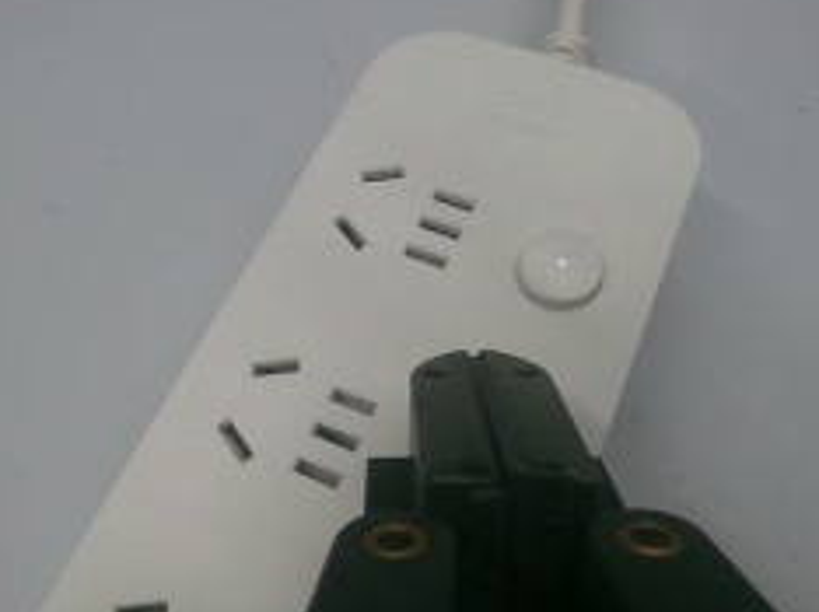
Give the depth of the round white push button relative to the camera. I need it in centimeters. Round it.

About 13 cm.

